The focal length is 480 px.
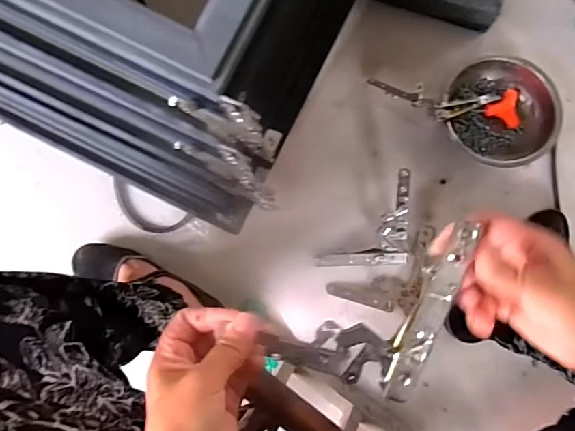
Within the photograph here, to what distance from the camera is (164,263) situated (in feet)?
2.55

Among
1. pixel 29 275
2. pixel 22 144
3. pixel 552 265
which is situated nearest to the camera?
pixel 552 265

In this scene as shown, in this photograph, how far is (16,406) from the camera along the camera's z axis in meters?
0.34

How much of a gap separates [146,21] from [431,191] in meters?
0.56

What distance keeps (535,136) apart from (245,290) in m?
0.53

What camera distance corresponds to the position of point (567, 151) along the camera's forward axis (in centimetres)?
80.2

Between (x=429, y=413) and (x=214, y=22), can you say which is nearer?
(x=214, y=22)

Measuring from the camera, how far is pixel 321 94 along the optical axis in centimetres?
78.9

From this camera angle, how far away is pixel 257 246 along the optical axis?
0.77 m

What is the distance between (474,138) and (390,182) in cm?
15.4

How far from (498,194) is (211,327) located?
610 mm

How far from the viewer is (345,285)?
30.42 inches

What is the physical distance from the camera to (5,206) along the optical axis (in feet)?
2.57

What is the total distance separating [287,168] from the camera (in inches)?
30.33

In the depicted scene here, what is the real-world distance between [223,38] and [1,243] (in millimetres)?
612

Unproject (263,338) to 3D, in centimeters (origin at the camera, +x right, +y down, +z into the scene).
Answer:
(-1.8, 9.3, 36.7)

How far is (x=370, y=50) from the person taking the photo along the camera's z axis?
31.94 inches

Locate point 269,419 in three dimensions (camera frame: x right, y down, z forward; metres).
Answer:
(-0.019, 0.215, 0.511)

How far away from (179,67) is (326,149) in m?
0.44

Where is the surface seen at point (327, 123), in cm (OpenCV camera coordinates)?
(6.5, -15.0, 78.8)

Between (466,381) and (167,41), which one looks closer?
(167,41)

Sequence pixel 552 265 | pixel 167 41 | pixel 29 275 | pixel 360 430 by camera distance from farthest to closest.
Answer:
pixel 360 430
pixel 29 275
pixel 167 41
pixel 552 265

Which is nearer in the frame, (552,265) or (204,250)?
(552,265)
